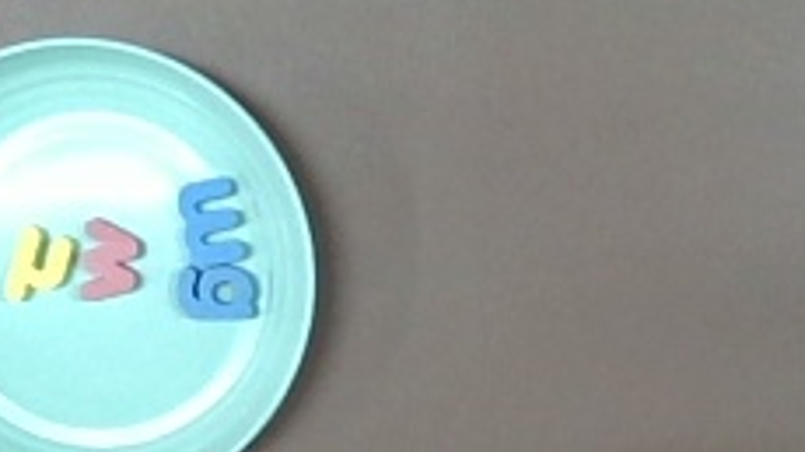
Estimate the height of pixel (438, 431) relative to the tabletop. Approx. 0.0 centimeters
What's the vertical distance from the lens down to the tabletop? Approx. 59.5 centimeters
